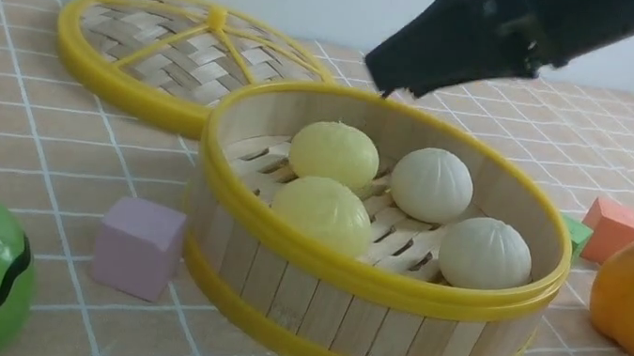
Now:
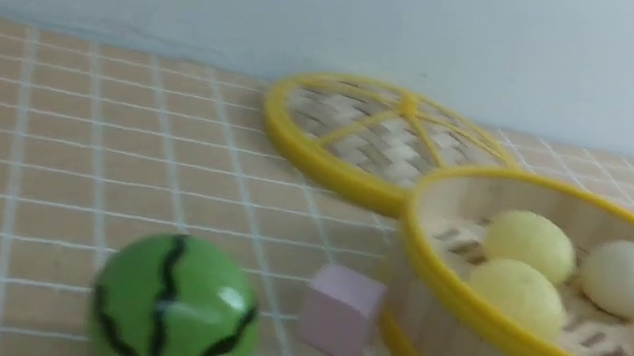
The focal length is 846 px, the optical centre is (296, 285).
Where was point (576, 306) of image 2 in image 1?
[386, 216]
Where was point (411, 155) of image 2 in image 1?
[220, 73]
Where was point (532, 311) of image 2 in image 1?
[337, 227]
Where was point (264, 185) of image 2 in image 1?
[56, 115]
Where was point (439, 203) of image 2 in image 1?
[245, 122]
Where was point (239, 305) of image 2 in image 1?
[6, 254]
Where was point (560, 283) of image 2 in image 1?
[368, 195]
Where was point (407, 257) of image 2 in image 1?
[203, 184]
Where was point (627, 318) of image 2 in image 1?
[435, 223]
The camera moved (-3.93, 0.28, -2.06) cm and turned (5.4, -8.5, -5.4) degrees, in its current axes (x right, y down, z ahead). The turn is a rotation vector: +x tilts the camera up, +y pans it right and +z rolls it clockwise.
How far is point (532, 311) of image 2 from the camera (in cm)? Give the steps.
Same point in image 1: (337, 227)
Lens distortion: small
Without the rotation = (337, 227) rotated by (-5.4, 8.5, 5.4) degrees = (466, 317)
Disparity in x = 466 - 532 = -66 px
Pixels from centre = 466 - 296 = 170 px
Depth = (focal length * move right - pixels from centre * move ahead) / disparity = (846 * (-3.93) - 170 * (-2.06)) / (-66) = (-3324.78 - (-350.2)) / (-66) = -2974.58 / (-66) = 45.1 cm
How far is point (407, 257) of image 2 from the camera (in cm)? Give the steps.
Same point in image 1: (203, 184)
Lens distortion: small
Without the rotation = (203, 184) rotated by (-5.4, 8.5, 5.4) degrees = (335, 262)
Disparity in x = 335 - 407 = -72 px
Pixels from centre = 335 - 296 = 39 px
Depth = (focal length * move right - pixels from centre * move ahead) / disparity = (846 * (-3.93) - 39 * (-2.06)) / (-72) = (-3324.78 - (-80.34)) / (-72) = -3244.44 / (-72) = 45.1 cm
